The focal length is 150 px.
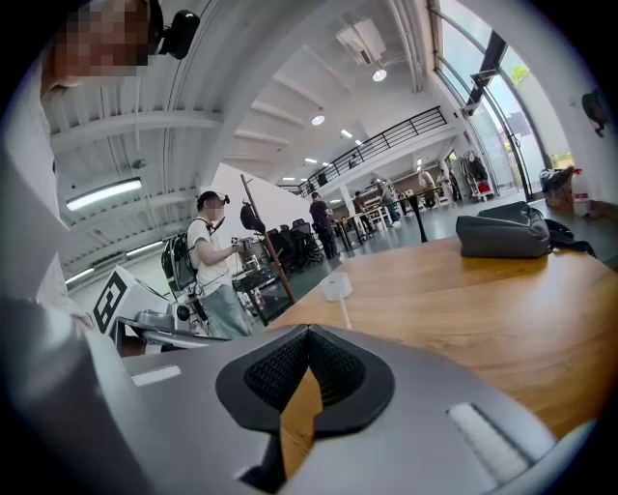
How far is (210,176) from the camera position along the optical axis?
2.123 metres

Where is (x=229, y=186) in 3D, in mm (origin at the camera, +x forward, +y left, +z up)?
(2872, 1782, 1458)

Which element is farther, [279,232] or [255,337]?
[279,232]

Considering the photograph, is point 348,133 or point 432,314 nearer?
point 432,314

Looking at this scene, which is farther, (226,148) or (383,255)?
(226,148)

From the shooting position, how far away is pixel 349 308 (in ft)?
1.351

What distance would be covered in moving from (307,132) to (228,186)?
3.913m

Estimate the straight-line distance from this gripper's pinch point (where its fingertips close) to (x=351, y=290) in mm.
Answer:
445

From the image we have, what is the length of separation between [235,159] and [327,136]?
11.688ft

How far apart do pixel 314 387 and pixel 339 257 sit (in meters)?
2.976

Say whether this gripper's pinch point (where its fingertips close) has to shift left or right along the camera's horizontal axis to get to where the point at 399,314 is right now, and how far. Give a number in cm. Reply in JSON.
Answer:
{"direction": "right", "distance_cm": 22.0}

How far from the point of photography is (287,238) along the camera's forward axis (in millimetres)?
3182

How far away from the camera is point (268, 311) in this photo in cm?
155.5

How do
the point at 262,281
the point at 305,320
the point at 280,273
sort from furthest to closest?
the point at 262,281 > the point at 280,273 > the point at 305,320

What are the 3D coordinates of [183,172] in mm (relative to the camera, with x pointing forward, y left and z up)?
(1891, 2176, 1370)

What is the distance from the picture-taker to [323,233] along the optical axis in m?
3.309

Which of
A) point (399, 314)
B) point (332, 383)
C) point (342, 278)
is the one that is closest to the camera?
point (332, 383)

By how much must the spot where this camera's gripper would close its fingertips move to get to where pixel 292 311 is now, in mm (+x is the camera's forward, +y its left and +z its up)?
(421, 57, -176)

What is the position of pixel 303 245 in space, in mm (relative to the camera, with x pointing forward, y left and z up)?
(3438, 127, 144)

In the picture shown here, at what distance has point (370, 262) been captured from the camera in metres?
0.711

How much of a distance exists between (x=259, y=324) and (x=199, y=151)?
2808mm

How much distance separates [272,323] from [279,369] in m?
0.473

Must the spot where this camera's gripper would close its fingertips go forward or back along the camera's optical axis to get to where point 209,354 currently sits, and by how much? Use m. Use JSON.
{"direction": "back", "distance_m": 0.057}

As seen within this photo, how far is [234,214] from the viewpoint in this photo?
2720 mm

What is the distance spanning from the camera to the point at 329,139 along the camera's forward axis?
484.4 centimetres

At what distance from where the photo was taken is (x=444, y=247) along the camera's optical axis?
482mm

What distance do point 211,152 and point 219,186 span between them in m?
1.180
